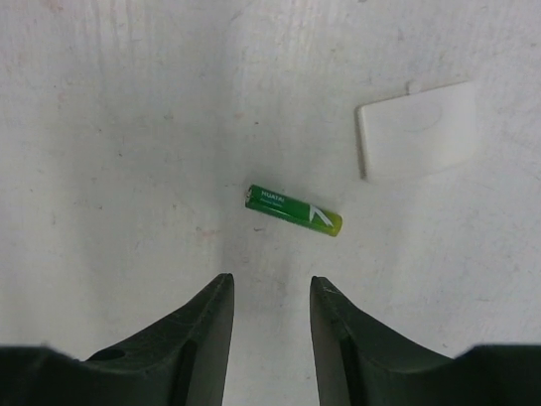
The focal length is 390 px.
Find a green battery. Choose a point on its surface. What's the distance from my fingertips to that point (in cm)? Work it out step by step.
Where the fingertips would meet: at (270, 286), depth ≈ 14.9 cm
Green battery: at (265, 201), depth ≈ 16.4 cm
Ahead = object depth − fingertip depth = 16.4 − 14.9 = 1.5 cm
Right of the fingertips ≈ -0.2 cm
Down from the fingertips ≈ -3.4 cm
Straight-line distance = √(ahead² + right² + down²) = √(1.5² + (-0.2)² + (-3.4)²) = 3.7 cm
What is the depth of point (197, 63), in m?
0.14
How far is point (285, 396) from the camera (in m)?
0.23
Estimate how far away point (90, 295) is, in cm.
18.5
